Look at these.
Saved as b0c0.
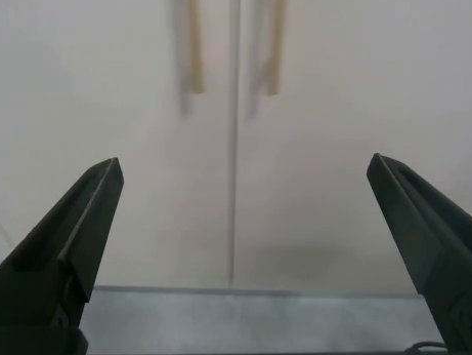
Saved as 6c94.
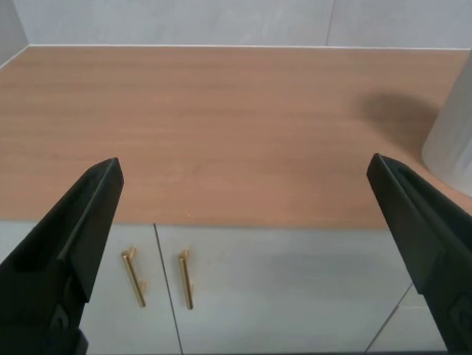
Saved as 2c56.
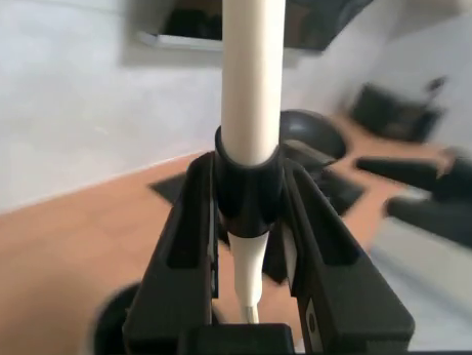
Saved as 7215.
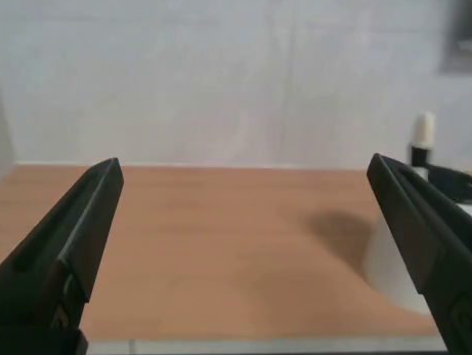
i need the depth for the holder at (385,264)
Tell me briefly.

About 55.9 centimetres from the camera.

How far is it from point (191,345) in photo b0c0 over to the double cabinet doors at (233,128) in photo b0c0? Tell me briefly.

Best guess: 55.6 centimetres.

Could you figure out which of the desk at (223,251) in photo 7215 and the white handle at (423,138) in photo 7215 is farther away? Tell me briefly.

The desk lies farther out.

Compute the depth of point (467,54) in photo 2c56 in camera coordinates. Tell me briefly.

It's about 177.9 centimetres away.

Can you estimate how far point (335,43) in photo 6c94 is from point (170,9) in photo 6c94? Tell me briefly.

44.1 centimetres

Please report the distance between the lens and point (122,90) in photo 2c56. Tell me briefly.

79.9 centimetres.

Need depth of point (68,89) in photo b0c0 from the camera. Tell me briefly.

About 39.4 centimetres.

